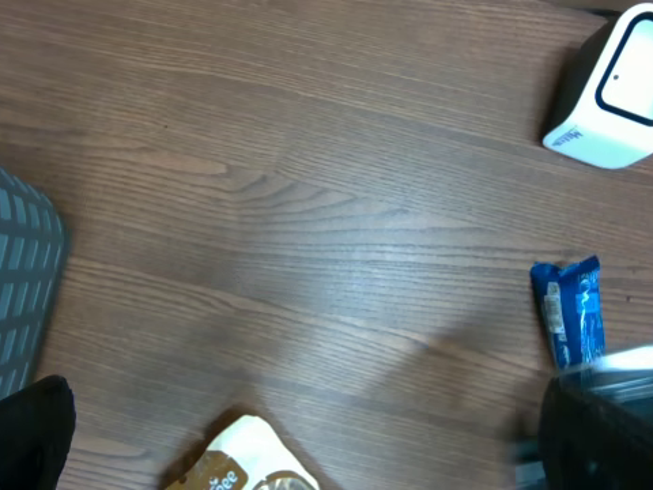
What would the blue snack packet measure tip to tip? Looks like 0.093 m.
